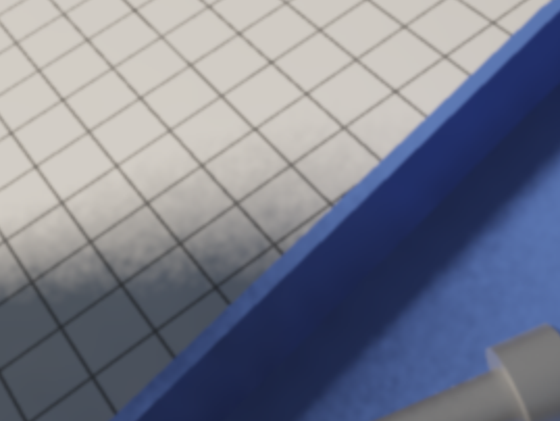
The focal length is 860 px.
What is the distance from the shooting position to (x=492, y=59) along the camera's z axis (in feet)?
0.45

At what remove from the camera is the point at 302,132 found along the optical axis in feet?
0.54

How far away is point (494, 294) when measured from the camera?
132 mm

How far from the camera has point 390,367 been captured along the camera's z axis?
5.07 inches

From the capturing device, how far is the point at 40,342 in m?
0.15

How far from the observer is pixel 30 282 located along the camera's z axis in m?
0.16

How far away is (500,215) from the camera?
14.0 centimetres
